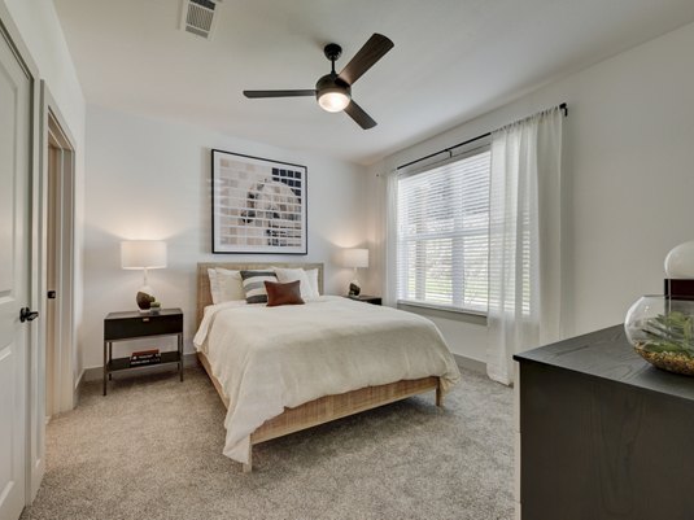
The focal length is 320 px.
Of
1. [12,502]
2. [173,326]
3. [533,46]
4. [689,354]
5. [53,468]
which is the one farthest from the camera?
[173,326]

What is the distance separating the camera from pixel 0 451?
1.25 metres

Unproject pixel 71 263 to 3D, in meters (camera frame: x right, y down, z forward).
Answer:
(-2.11, 0.03, 2.49)

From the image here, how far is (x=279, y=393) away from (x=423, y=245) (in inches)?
108

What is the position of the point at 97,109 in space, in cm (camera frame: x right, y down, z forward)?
(-240, -145, 312)

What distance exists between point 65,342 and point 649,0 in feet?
14.5

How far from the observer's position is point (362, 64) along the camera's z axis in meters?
1.92

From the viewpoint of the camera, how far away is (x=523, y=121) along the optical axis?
9.44 ft

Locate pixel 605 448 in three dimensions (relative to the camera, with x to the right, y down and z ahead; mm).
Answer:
(590, 430, 743)

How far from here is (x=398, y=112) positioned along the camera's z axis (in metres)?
3.24

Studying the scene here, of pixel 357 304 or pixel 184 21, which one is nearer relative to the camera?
pixel 184 21

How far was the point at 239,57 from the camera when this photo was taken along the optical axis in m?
2.36

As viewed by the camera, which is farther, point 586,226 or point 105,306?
point 105,306

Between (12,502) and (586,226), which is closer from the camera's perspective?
(12,502)

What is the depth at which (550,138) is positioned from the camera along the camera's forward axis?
271 centimetres

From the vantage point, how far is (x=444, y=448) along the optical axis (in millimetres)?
2003

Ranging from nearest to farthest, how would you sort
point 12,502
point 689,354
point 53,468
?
point 689,354 < point 12,502 < point 53,468

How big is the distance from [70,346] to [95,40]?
2.19 m

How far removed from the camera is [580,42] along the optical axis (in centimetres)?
221

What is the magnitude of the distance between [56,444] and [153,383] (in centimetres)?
101

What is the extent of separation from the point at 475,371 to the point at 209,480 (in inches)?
104

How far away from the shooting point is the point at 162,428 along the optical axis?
2220 mm

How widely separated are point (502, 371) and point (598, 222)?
58.5 inches
